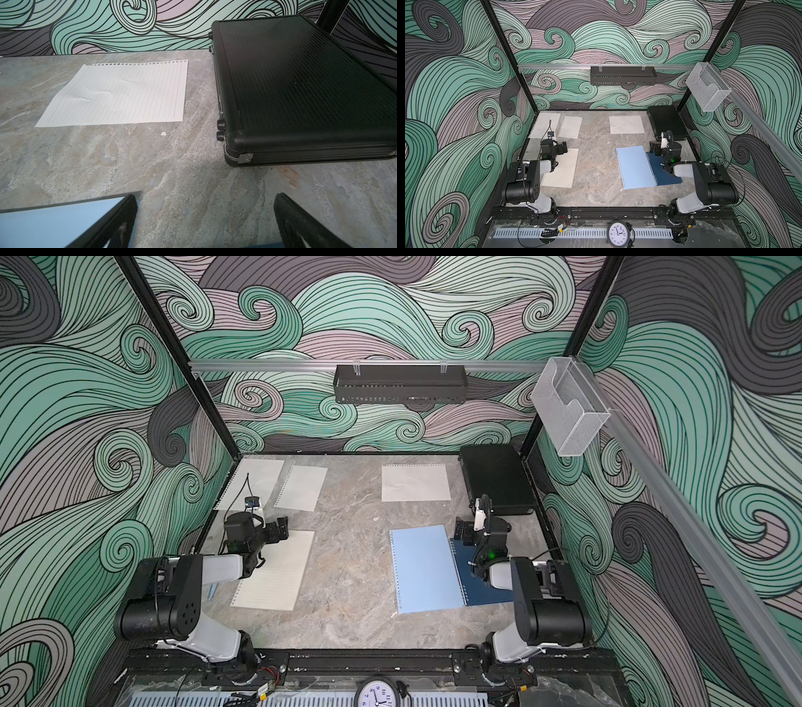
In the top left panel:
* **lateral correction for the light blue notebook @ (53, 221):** Left
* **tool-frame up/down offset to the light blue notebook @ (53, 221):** Down by 6.8 cm
